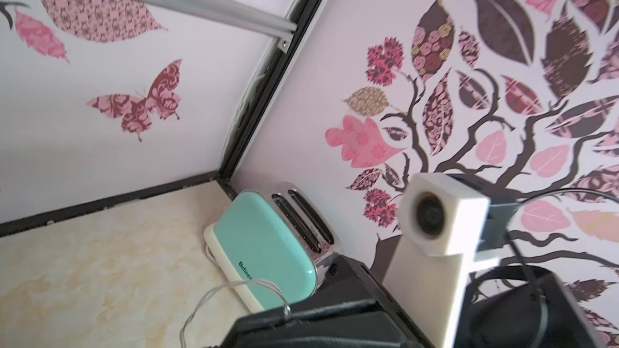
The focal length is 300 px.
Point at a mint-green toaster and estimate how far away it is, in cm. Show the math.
Location: (270, 238)
Opposite edges: (241, 279), (312, 204)
Span in the image = √((312 - 241)² + (279 - 204)²) = 103 px
Actual span ≈ 22.0 cm
Distance from the camera = focal length × actual span / span in the image = 300 × 22.0 / 103 = 64.1 cm
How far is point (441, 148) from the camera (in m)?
0.583
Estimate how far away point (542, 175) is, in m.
0.505
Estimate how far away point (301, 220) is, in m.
0.633
